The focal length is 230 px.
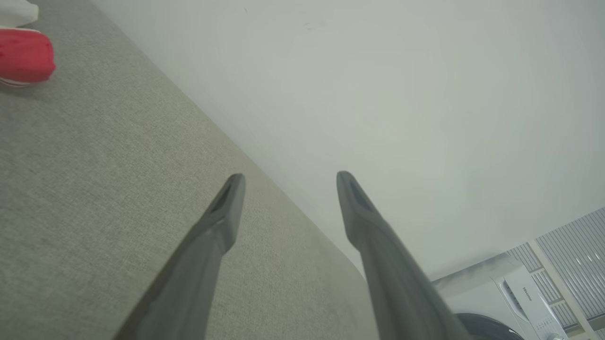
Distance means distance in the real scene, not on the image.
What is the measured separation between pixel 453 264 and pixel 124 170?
1.334 meters

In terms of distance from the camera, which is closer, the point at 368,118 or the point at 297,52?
the point at 297,52

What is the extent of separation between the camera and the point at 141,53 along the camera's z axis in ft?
1.200

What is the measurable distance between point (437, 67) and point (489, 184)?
0.522 meters

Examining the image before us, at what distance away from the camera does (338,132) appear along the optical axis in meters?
0.672

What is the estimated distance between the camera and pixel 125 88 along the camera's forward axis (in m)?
0.282

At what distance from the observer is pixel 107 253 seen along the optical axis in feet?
0.558

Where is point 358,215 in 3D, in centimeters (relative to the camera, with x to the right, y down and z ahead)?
(2.0, 1.9, 8.1)

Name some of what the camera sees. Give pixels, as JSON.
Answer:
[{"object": "garment", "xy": [23, 56]}, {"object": "white washing machine", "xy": [510, 302]}]

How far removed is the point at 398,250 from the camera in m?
0.067

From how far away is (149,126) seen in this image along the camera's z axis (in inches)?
10.94

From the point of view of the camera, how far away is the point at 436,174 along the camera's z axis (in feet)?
2.575

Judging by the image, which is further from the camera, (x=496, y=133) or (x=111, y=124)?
(x=496, y=133)

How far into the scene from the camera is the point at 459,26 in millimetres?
546

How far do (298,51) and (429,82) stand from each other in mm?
362

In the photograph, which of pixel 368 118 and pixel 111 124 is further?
pixel 368 118

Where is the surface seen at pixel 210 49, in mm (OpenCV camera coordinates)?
(-210, -262, 534)

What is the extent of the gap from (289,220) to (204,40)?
17.60 inches
